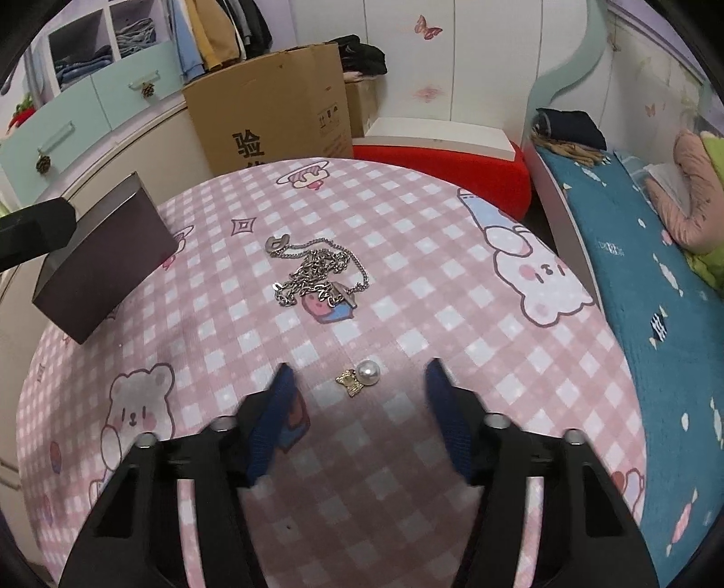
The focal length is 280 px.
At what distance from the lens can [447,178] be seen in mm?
1030

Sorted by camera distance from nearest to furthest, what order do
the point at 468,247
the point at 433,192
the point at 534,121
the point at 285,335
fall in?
the point at 285,335, the point at 468,247, the point at 433,192, the point at 534,121

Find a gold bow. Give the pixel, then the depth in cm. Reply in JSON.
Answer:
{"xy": [362, 376], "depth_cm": 12.5}

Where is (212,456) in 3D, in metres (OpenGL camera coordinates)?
(-0.038, -0.041, -0.058)

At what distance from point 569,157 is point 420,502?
4.180 ft

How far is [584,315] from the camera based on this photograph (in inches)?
4.95

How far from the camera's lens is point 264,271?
0.565 ft

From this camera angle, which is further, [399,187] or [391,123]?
[391,123]

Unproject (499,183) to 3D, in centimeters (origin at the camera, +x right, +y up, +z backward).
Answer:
(58.2, 48.5, -96.7)

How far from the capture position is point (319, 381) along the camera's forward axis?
4.99 inches

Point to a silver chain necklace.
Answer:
[312, 274]

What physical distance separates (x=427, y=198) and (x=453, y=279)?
81mm

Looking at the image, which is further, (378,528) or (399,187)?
(399,187)

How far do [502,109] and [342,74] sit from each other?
78.5cm

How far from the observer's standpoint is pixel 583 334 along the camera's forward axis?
119mm

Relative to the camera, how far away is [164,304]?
0.552ft

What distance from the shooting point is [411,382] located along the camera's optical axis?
0.121 m

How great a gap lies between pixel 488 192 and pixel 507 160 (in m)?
0.170

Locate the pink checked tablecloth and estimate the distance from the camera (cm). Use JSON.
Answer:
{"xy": [407, 281], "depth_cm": 15.5}

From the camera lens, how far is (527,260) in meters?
0.154
